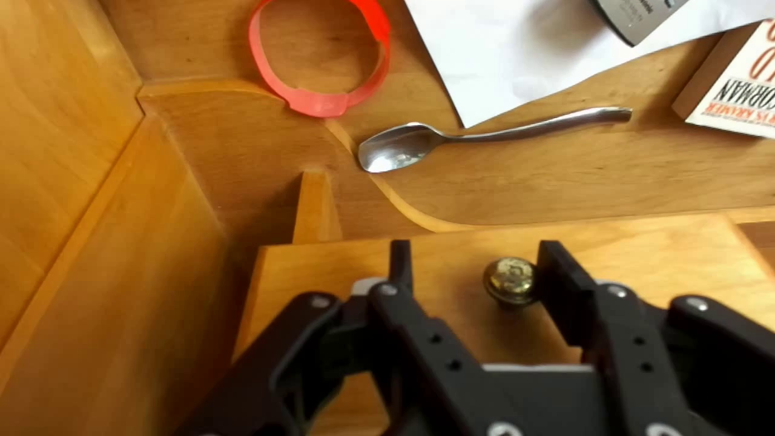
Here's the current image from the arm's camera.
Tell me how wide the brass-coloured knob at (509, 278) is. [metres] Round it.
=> 0.02
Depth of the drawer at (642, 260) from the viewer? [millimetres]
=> 177
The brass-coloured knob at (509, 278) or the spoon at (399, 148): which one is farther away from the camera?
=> spoon
